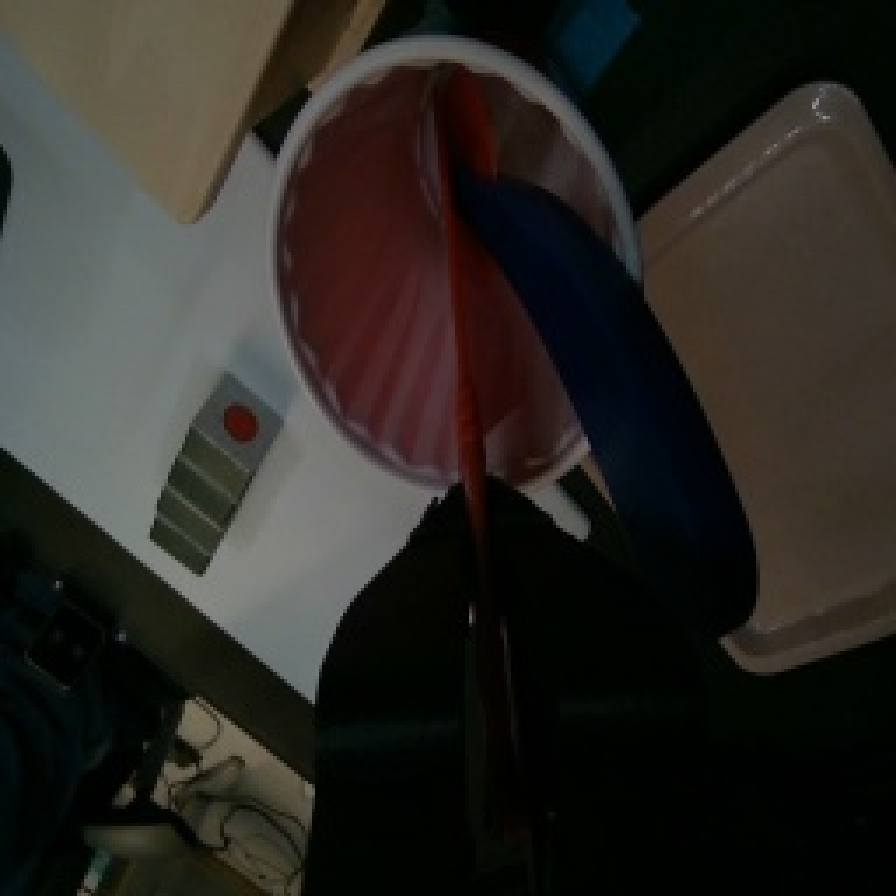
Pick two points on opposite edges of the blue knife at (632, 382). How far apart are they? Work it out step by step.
Actual span ≈ 2.6 cm
Edges: (577, 410), (677, 360)
Span in the image = √((677 − 577)² + (410 − 360)²) = 112 px
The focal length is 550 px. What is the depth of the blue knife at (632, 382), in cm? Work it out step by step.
Distance from the camera = focal length × actual span ÷ span in the image = 550 × 2.6 ÷ 112 = 12.8 cm
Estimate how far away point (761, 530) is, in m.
0.298
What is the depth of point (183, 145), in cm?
14.4
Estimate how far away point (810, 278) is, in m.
0.233
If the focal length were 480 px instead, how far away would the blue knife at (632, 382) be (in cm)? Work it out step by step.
Distance from the camera = focal length × actual span ÷ span in the image = 480 × 2.6 ÷ 112 = 11.1 cm
